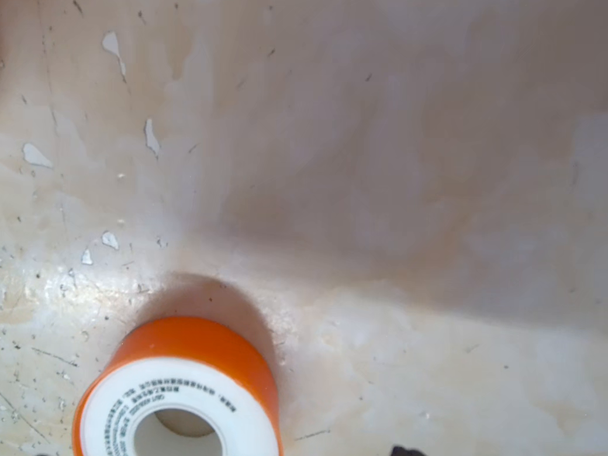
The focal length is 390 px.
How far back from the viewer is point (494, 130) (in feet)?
0.438

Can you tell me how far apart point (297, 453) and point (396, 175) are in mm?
108

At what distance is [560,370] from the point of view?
0.156 metres

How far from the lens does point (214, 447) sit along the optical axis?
0.137m

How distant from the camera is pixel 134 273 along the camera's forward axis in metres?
0.133

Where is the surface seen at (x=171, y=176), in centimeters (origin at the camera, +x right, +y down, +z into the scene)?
(-4.5, -1.6, 12.7)

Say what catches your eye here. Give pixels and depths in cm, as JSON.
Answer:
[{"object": "orange-rimmed spool", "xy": [182, 393], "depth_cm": 12.2}]

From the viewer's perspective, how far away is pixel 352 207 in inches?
5.33

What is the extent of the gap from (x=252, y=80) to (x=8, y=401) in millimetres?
155

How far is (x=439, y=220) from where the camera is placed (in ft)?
0.455

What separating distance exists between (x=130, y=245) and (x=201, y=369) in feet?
0.157

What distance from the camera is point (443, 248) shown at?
0.463 feet

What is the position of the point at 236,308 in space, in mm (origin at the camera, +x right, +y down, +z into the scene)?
(-25, 28, 140)

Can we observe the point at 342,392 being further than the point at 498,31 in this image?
Yes

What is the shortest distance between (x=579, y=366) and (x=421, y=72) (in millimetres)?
111

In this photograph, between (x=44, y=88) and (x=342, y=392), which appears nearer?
(x=44, y=88)

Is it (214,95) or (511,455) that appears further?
(511,455)

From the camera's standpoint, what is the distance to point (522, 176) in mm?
138
